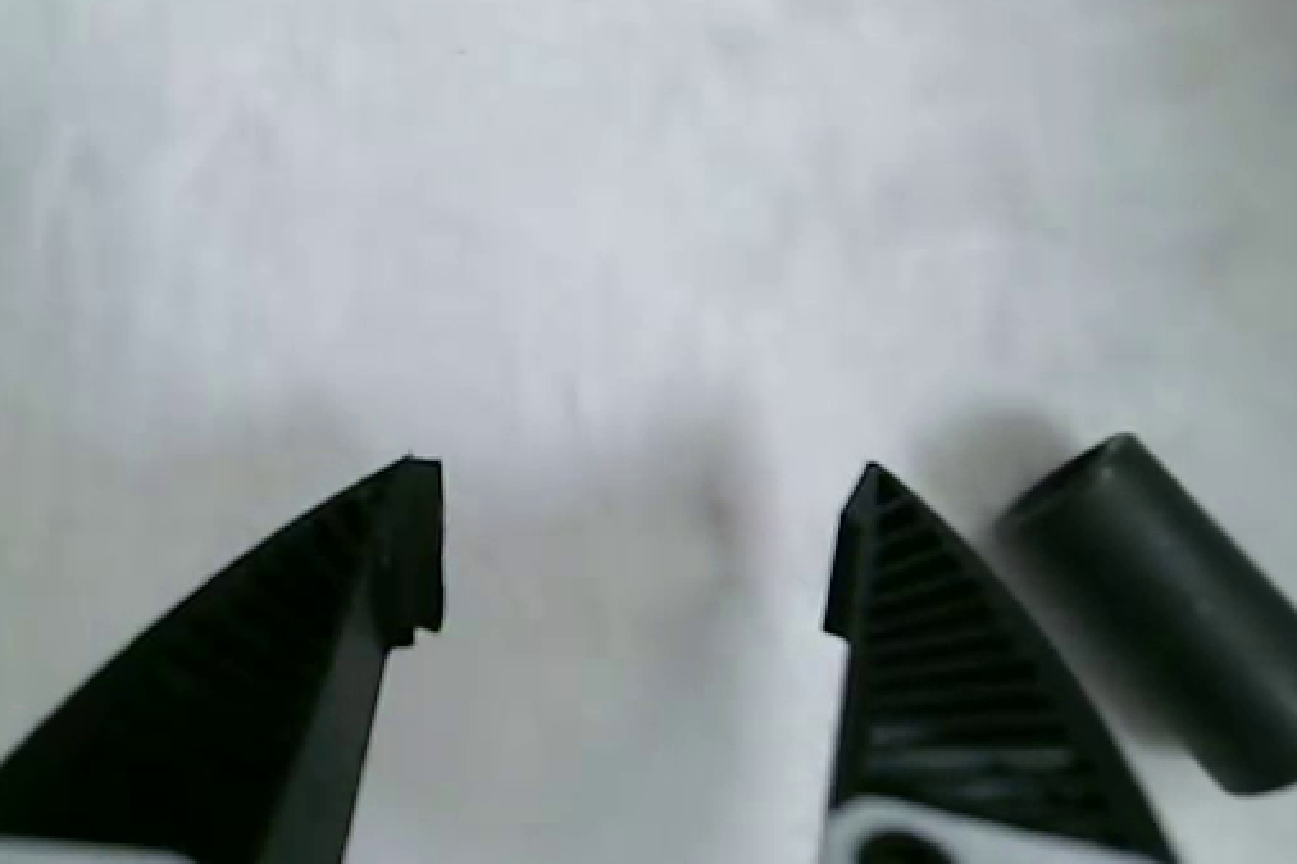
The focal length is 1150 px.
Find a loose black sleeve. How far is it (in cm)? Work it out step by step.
Position in the image: (1172, 603)
Edges: (1128, 671), (1250, 562)
Apparent span = sqrt((1250 - 1128)^2 + (671 - 562)^2) = 164 px
Actual span ≈ 1.8 cm
Depth = focal length * actual span / apparent span = 1150 * 1.8 / 164 = 12.6 cm
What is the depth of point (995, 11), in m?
0.15
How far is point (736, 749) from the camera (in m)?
0.14
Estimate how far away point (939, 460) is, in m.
0.14
